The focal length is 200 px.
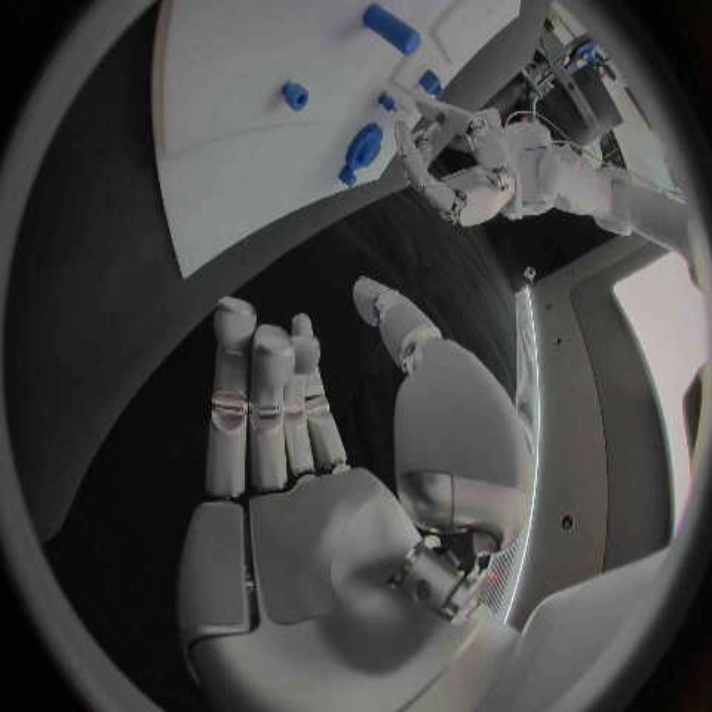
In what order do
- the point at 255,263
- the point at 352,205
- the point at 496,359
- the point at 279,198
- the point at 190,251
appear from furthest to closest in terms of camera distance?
the point at 496,359 → the point at 352,205 → the point at 255,263 → the point at 279,198 → the point at 190,251

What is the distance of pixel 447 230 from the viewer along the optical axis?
52.87 inches

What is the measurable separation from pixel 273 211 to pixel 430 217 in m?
1.394

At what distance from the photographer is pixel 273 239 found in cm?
27.2

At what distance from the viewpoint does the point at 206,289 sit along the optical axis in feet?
0.705

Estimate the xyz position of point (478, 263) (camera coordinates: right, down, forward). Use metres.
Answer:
(1.165, -0.668, 1.557)

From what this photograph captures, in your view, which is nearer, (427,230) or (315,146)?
(315,146)

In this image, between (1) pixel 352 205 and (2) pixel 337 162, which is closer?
(2) pixel 337 162

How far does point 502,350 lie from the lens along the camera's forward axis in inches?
58.37

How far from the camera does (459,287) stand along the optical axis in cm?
123.6

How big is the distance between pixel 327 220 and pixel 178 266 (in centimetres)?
28.9

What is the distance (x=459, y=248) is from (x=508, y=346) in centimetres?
92.6

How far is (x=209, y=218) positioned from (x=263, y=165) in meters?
0.059

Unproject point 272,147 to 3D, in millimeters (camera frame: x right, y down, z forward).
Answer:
(-67, -138, 125)

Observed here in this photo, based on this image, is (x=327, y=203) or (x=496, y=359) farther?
(x=496, y=359)

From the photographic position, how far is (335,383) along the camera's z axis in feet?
1.979

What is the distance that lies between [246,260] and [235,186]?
5.24 inches

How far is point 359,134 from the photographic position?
18.7cm

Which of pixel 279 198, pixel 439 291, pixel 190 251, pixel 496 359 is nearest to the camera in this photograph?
pixel 190 251

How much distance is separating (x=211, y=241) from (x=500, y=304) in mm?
2273

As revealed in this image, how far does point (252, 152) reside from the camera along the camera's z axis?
11.4 cm

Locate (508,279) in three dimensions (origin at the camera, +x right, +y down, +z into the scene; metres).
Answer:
(2.036, -0.776, 2.074)

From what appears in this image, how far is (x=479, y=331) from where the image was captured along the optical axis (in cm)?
128.2
